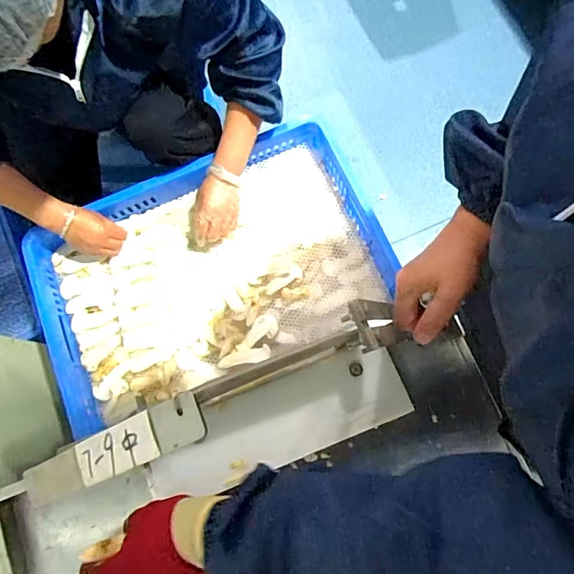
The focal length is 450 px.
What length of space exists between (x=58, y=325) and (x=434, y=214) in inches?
43.02

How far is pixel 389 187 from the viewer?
56.25 inches

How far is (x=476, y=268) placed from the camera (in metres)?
0.42

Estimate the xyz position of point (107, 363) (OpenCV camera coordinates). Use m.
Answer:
(-0.314, 0.135, 0.791)

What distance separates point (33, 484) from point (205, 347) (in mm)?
452

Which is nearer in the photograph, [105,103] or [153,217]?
[105,103]

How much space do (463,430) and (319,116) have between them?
1202 mm

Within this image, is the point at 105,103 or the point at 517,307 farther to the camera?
the point at 105,103

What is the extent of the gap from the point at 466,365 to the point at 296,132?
0.52 m

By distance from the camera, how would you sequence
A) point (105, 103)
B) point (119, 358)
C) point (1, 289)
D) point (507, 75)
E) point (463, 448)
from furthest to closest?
point (507, 75), point (1, 289), point (119, 358), point (105, 103), point (463, 448)

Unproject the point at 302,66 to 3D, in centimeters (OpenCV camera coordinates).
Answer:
(5.2, -74.3, 152.0)

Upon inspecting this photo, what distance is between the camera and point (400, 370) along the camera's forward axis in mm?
570

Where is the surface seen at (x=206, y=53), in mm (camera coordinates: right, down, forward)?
(-118, -342, 661)

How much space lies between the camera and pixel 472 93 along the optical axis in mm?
1473

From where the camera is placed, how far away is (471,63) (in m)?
1.49

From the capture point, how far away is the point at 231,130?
76.5cm

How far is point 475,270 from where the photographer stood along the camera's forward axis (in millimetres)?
425

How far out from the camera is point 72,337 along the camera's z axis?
804 mm

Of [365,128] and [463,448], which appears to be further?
[365,128]

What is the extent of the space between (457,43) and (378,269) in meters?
1.11

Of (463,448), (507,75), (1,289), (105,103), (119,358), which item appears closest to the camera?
(463,448)

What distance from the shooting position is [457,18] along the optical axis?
150.1cm

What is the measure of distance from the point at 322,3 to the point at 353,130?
1.660 feet
